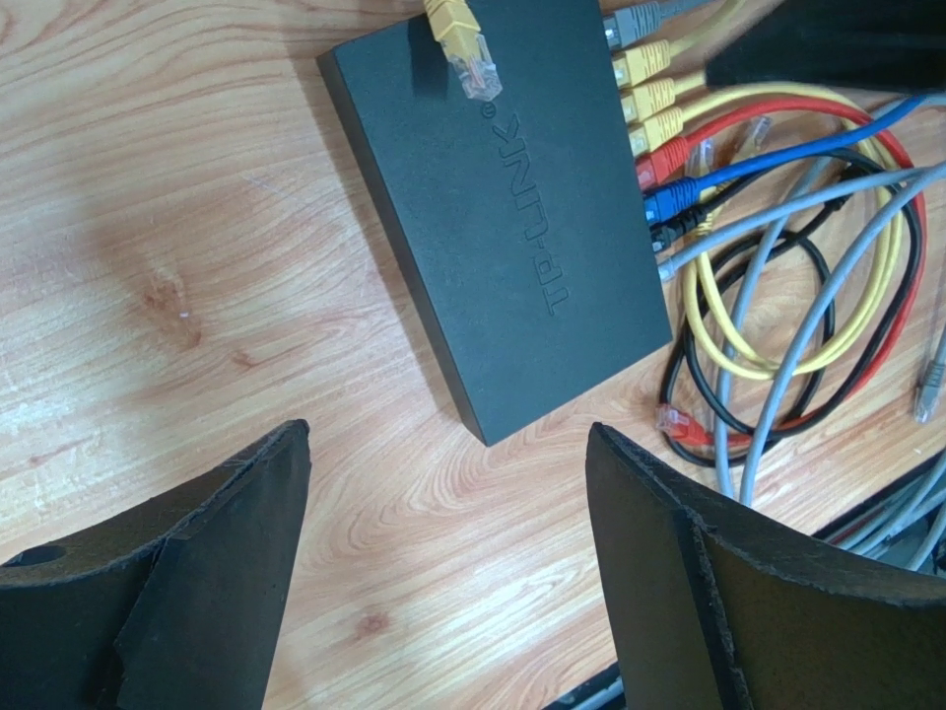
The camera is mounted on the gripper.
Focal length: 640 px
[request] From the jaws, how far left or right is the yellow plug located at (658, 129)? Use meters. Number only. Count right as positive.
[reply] 0.085
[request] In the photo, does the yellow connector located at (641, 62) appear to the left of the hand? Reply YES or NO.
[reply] NO
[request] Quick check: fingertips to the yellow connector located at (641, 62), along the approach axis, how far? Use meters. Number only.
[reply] 0.172
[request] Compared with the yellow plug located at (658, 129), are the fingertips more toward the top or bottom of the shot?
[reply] bottom
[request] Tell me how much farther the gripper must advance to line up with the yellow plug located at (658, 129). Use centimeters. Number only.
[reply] 16.1
